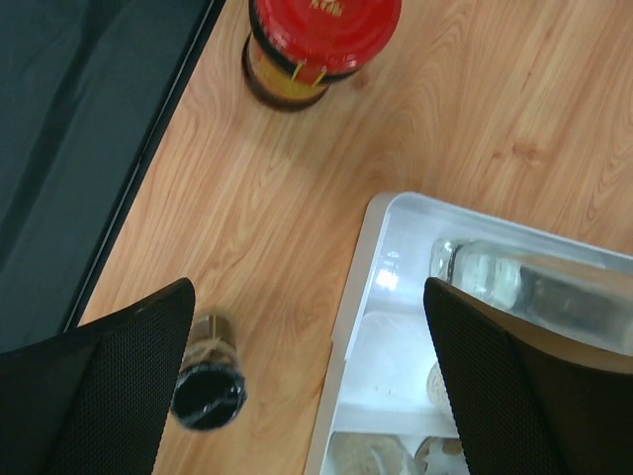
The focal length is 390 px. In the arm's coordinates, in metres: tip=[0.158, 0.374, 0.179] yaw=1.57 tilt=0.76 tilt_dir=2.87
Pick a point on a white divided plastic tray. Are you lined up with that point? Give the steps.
White divided plastic tray: at (383, 353)
Spot straight below the gripper: (260, 234)
Error right in the image ≈ 0.106 m
Error up in the image ≈ -0.110 m
Image right, in the arm's axes = (cos(yaw), sin(yaw)) = (cos(1.57), sin(1.57)) = (0.001, 1.000)
Image up, in the arm's axes = (-sin(yaw), cos(yaw)) = (-1.000, 0.001)
Move = error right · image right + error up · image up = 0.106 · (0.001, 1.000) + (-0.110) · (-1.000, 0.001) = (0.110, 0.106) m
Goal = tip + move = (0.158, 0.374) + (0.110, 0.106) = (0.268, 0.480) m
Length of the move = √(0.110² + 0.106²) = 0.153 m
Lined up (within 0.02 m)? 0.153 ≥ 0.02, so no
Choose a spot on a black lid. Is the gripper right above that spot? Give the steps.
Black lid: at (210, 395)
Spot straight below the gripper: (260, 234)
Error right in the image ≈ -0.041 m
Error up in the image ≈ -0.073 m
Image right, in the arm's axes = (cos(yaw), sin(yaw)) = (cos(1.57), sin(1.57)) = (0.001, 1.000)
Image up, in the arm's axes = (-sin(yaw), cos(yaw)) = (-1.000, 0.001)
Move = error right · image right + error up · image up = -0.041 · (0.001, 1.000) + (-0.073) · (-1.000, 0.001) = (0.073, -0.041) m
Goal = tip + move = (0.158, 0.374) + (0.073, -0.041) = (0.231, 0.333) m
Length of the move = √(0.073² + (-0.041)²) = 0.084 m
Lined up (within 0.02 m)? 0.084 ≥ 0.02, so no
